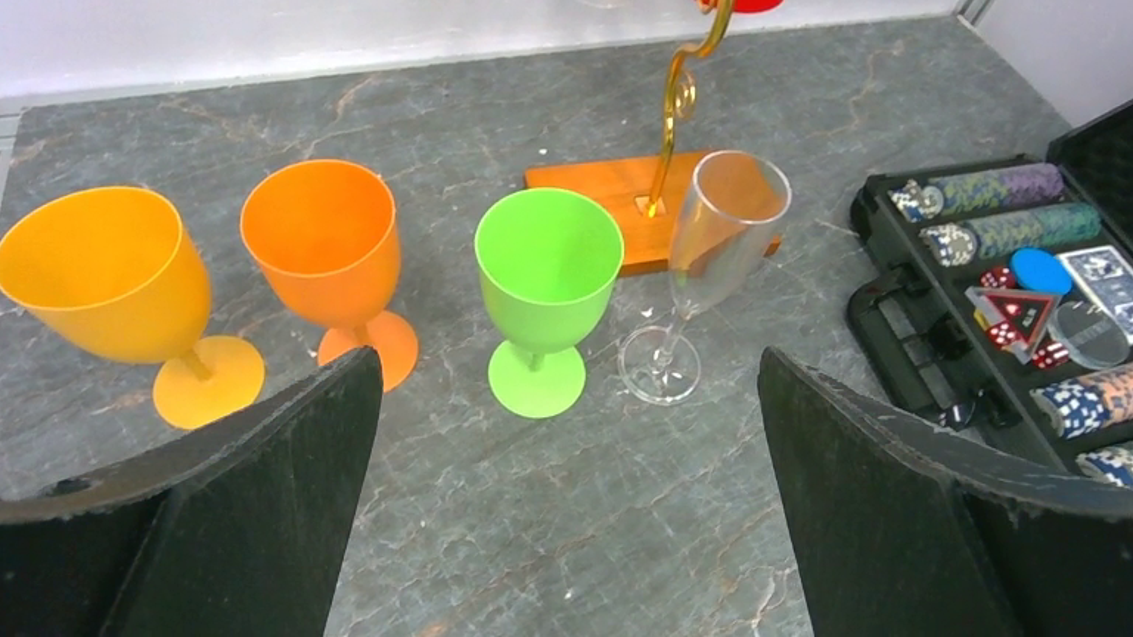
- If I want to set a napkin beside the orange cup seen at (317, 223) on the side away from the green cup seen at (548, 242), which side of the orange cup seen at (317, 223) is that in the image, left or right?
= left
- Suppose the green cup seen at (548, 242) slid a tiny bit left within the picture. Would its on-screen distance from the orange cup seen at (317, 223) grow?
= no
